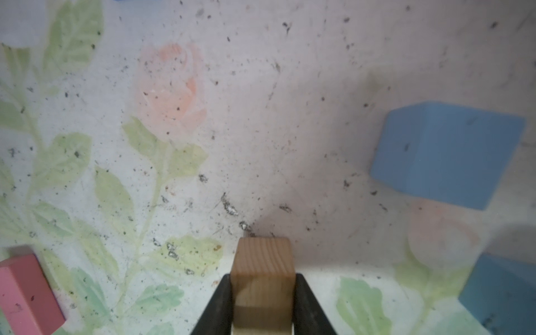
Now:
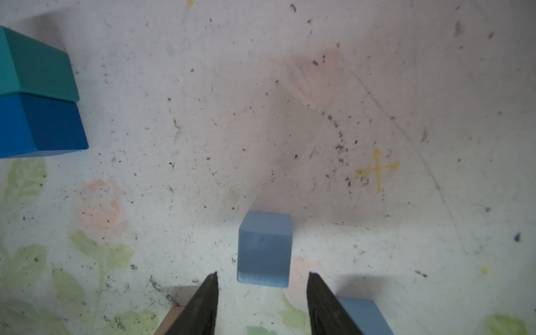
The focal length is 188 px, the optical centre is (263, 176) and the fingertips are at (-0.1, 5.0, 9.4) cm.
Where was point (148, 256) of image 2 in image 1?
[226, 166]
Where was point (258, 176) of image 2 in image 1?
[418, 59]
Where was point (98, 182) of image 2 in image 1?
[173, 47]
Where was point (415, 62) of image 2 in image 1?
out of view
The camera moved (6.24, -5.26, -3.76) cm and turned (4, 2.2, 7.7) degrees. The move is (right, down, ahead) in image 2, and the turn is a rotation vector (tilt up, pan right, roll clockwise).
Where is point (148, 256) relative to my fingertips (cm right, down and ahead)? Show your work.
Same point in image 1: (226, 166)
Lens distortion: small
Corrected for the turn = (226, 166) rotated by (-4, -2.2, -7.7) degrees = (218, 185)
Shift in y = 185 - 256 = -71 px
Pixels from centre = 185 - 176 = 9 px
Depth = (focal length · move down - pixels from centre · move ahead) / shift = (188 · (-5.26) - 9 · (-3.76)) / (-71) = (-988.88 - (-33.84)) / (-71) = -955.04 / (-71) = 13.5 cm
Right of the camera ≈ -8.2 cm
Down from the camera ≈ 5.4 cm
Offset = (right, down, depth) - fingertips = (-8.2, 5.4, 13.5) - (-0.1, 5.0, 9.4) = (-8.1, 0.4, 4.1) cm
Between the fingers? no
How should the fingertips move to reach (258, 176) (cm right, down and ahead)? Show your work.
Same point in image 1: (418, 59)
Lens distortion: small
Corrected for the turn = (418, 59) rotated by (-4, -2.2, -7.7) degrees = (385, 62)
Shift in x = 385 - 258 = 127 px
Pixels from centre = 385 - 263 = 122 px
Depth = (focal length · move right - pixels from centre · move ahead) / shift = (188 · 6.24 - 122 · (-3.76)) / 127 = (1173.12 - (-458.72)) / 127 = 1631.84 / 127 = 12.8 cm
Right of the camera = (x - centre x) · depth / focal length = (258 - 263) · 12.8 / 188 = -0.3 cm
Down from the camera = (y - centre y) · depth / focal length = (176 - 176) · 12.8 / 188 = 0.0 cm
Offset = (right, down, depth) - fingertips = (-0.3, 0.0, 12.8) - (-0.1, 5.0, 9.4) = (-0.2, -5.0, 3.4) cm
Between the fingers? no
